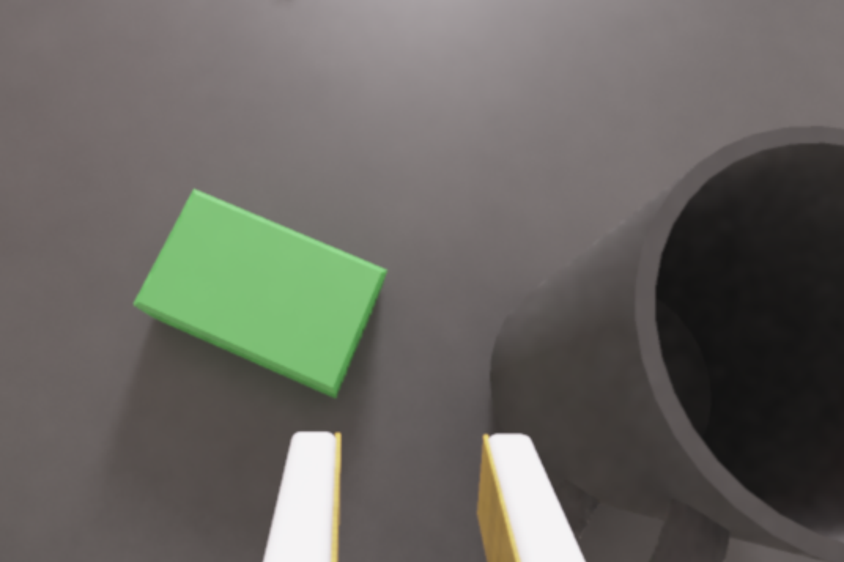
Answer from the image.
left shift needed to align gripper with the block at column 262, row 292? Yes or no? yes
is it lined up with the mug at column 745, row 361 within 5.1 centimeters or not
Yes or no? no
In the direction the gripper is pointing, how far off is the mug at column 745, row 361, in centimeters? 7
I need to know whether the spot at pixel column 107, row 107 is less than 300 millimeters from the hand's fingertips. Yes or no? yes
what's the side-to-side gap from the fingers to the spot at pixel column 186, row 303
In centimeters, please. left: 6
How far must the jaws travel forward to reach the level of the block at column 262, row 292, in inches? 3
